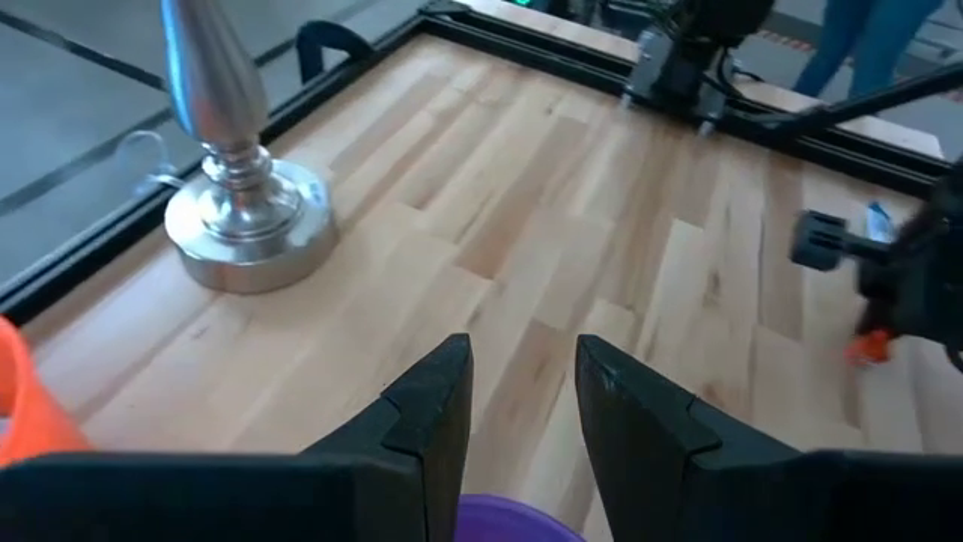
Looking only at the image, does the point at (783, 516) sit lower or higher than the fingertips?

lower

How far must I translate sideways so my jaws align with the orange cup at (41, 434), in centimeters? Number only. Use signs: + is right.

-20.7

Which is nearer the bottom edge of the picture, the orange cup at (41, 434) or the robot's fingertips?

the orange cup at (41, 434)

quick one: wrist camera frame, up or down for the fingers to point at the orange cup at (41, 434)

down

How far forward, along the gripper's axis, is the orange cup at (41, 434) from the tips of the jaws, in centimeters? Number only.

8.0

